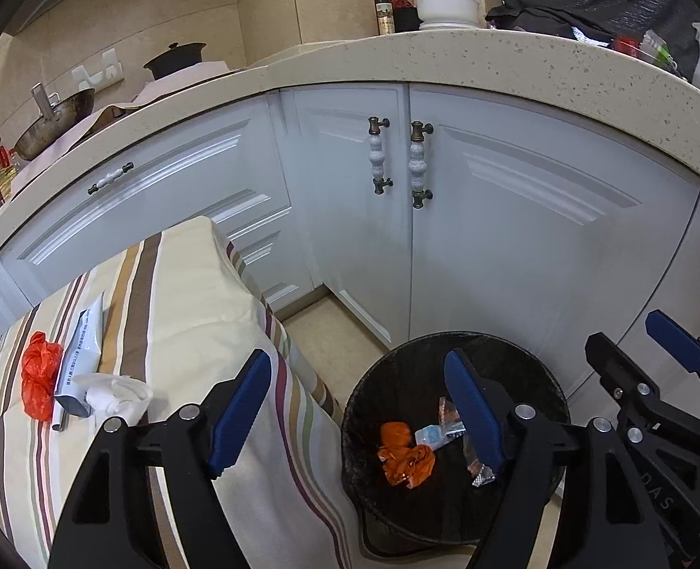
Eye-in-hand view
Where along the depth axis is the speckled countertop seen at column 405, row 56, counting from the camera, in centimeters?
23.5

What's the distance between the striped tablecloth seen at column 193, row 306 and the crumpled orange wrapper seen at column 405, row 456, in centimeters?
29.2

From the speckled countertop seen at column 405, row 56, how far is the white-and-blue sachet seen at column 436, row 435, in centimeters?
46.8

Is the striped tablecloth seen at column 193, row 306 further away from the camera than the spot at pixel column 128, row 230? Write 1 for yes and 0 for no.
0

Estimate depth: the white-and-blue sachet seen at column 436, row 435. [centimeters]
34.7

